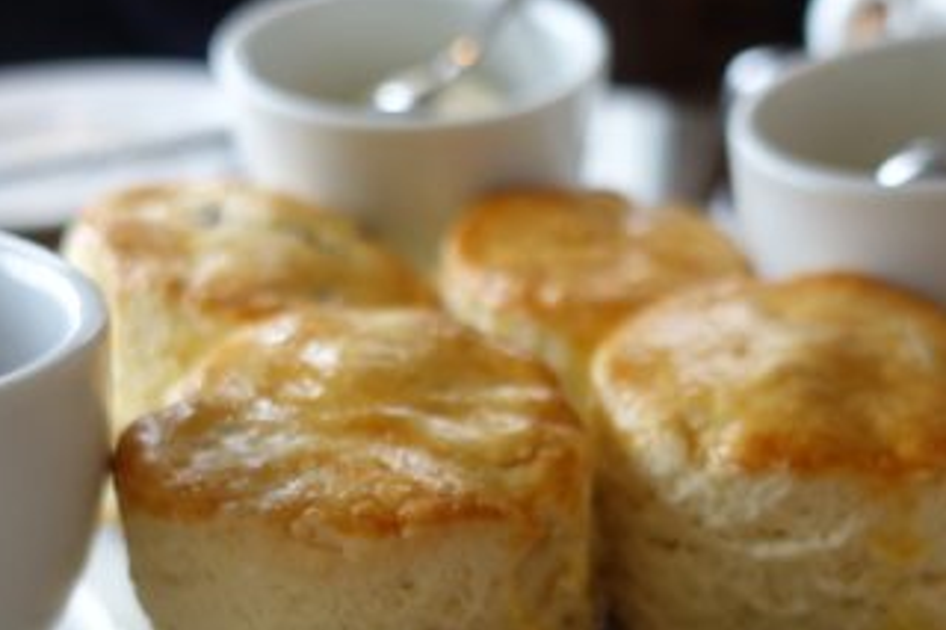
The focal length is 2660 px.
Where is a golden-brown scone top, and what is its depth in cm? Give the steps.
Location: (359, 427)
Opposite edges: (122, 439), (577, 421)
Size in the image = √((577 - 122)² + (439 - 421)²) = 455 px
Physical size ≈ 6.2 cm
Distance = focal length · physical size / size in the image = 2660 · 6.2 / 455 = 36.2 cm
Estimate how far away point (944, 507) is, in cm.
36.5
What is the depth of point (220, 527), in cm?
34.9
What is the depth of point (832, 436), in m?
0.362
